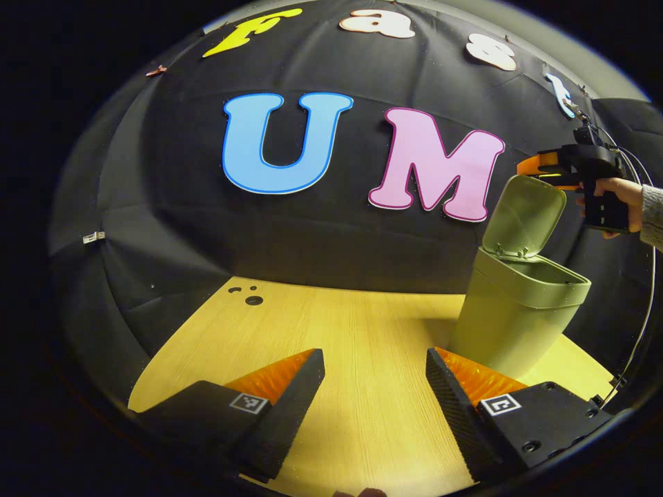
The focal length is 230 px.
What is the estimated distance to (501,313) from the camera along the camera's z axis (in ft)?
0.892

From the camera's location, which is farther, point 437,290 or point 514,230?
point 437,290

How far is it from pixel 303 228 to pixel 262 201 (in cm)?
13.8

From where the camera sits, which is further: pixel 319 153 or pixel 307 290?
pixel 307 290

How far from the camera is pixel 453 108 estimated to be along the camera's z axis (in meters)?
0.398

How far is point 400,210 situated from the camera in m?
0.535

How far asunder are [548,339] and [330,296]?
0.600 meters

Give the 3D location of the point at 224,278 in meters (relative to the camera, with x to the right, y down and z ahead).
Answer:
(-0.373, 0.110, 0.692)

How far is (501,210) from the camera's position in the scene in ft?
1.071

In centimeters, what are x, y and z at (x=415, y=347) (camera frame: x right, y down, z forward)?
(18.6, 26.4, 44.0)

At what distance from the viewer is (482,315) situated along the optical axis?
1.066ft

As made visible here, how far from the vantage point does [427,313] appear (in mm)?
578

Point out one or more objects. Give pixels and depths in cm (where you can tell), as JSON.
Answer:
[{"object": "yellow wood-grain desk", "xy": [358, 345], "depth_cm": 45.6}, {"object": "black cloth wall", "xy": [206, 228], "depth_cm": 57.6}, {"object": "thin cable", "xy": [652, 276]}]

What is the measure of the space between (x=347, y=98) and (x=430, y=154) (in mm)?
259

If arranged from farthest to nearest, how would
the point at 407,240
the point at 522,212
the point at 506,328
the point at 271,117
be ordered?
1. the point at 407,240
2. the point at 271,117
3. the point at 522,212
4. the point at 506,328

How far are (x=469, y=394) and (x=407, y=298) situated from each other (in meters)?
0.631

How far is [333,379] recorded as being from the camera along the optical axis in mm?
354

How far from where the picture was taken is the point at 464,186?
0.486 metres
